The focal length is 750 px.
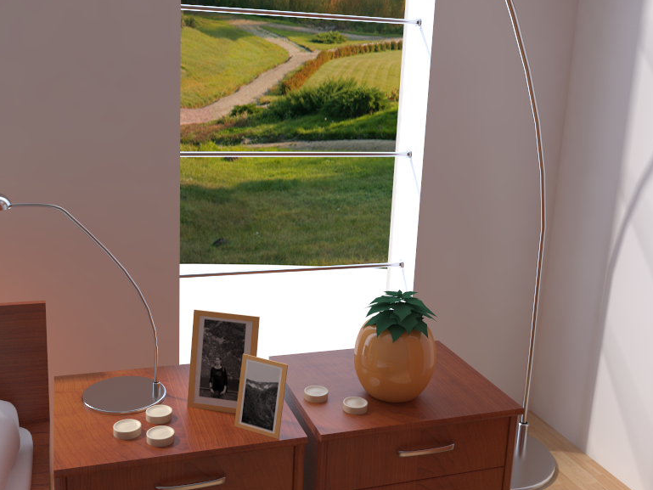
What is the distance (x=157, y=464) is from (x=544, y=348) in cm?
146

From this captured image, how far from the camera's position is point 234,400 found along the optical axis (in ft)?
4.83

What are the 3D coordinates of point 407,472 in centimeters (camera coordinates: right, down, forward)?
(16, 45, 151)

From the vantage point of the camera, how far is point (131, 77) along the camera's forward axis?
5.94ft

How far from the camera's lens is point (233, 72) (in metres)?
3.82

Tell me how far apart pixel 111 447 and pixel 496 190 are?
4.47ft

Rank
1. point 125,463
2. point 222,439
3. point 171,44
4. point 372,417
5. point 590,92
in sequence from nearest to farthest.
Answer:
point 125,463
point 222,439
point 372,417
point 171,44
point 590,92

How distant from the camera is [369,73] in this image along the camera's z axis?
12.7 feet

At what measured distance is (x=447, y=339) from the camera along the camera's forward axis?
2308mm

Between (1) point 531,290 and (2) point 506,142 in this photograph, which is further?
(1) point 531,290

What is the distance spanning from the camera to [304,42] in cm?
381

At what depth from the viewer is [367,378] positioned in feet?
5.00

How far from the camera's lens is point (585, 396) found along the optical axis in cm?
222

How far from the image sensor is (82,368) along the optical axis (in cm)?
196

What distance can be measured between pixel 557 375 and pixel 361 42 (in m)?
2.14

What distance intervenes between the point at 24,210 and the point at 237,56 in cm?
219

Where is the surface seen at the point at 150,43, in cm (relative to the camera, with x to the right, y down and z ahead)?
(-42, -49, 181)

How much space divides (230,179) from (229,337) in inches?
101

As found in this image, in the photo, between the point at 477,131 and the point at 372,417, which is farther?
the point at 477,131

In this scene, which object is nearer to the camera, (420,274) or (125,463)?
(125,463)

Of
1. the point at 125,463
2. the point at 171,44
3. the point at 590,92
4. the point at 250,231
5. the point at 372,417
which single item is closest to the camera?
the point at 125,463

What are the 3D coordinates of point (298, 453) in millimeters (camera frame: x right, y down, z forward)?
(-52, 386, 1411)

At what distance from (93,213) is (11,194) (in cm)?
19
